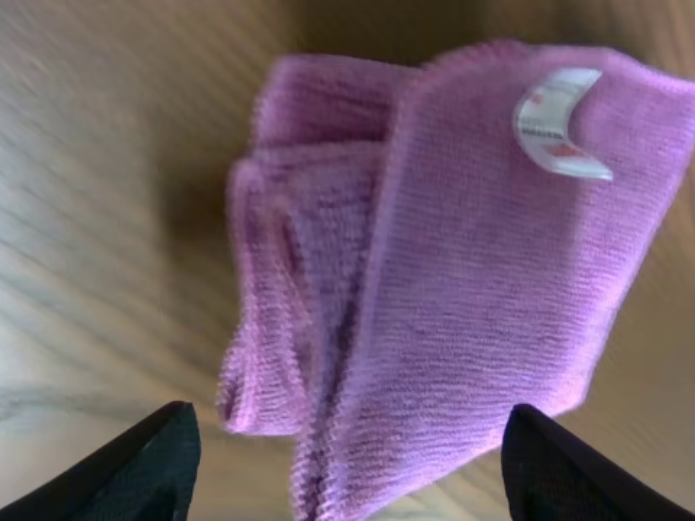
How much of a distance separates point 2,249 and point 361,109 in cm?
10.3

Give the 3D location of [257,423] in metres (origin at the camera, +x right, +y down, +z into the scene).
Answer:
(-0.026, 0.048, 0.137)

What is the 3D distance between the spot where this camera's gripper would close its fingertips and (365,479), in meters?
0.040

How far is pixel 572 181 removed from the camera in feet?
0.452

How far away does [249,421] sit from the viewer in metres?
0.136

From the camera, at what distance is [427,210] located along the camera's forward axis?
0.120 metres

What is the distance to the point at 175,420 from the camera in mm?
85

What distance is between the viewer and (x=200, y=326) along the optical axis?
147mm

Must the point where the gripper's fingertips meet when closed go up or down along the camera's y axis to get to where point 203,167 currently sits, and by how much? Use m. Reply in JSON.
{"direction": "up", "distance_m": 0.060}

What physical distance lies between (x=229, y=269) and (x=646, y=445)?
0.292 metres

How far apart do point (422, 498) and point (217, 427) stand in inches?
4.35

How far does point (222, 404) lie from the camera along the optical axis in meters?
0.157

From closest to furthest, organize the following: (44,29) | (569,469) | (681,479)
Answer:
(569,469) → (44,29) → (681,479)

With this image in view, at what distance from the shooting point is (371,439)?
0.125m

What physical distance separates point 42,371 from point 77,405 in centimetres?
1.5

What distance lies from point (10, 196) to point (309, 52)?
0.284 feet

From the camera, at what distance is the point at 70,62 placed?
0.112m

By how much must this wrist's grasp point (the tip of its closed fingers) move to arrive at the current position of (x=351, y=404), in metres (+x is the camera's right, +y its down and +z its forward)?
(0.002, 0.003, 0.025)

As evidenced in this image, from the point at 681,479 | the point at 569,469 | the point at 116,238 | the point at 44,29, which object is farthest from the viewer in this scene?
the point at 681,479

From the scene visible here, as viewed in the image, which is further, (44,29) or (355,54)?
(355,54)

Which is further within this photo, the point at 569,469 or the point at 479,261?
the point at 479,261

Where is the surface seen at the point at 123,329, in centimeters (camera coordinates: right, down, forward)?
(-6.6, 2.0, 13.8)

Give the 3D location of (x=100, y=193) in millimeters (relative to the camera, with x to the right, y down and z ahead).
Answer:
(-65, -18, 124)

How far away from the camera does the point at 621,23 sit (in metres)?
0.177

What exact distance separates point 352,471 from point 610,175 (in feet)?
0.377

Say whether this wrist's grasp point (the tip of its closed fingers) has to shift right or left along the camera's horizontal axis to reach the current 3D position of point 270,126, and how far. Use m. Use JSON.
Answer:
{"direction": "left", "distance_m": 0.021}

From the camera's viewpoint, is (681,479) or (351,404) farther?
(681,479)
